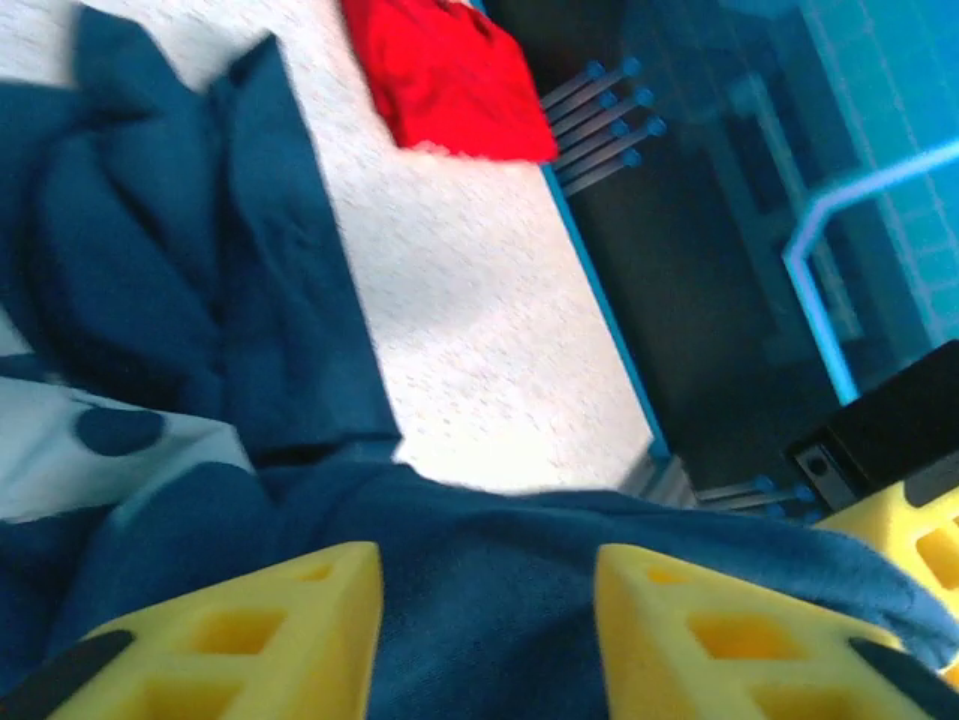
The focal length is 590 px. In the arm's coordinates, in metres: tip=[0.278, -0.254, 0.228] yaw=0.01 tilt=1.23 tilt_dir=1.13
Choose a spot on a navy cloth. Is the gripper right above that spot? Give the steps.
Navy cloth: at (174, 273)
Spot straight below the gripper: (39, 643)
Offset right in the image ~ -0.008 m (measured in the arm's xy plane; from this camera angle, the point appears right of the landing spot)
Offset up in the image ~ 0.152 m
Image right, in the arm's axes = (cos(yaw), sin(yaw)) = (cos(0.01), sin(0.01)) = (1.000, 0.010)
Image up, in the arm's axes = (-sin(yaw), cos(yaw)) = (-0.010, 1.000)
Move = offset right * image right + offset up * image up = -0.008 * (1.000, 0.010) + 0.152 * (-0.010, 1.000) = (-0.010, 0.152) m
New position = tip + move = (0.278, -0.254) + (-0.010, 0.152) = (0.268, -0.102) m
Distance to move = sqrt((-0.010)**2 + 0.152**2) = 0.152 m
Lined up (within 0.02 m)? 0.152 >= 0.02, so no
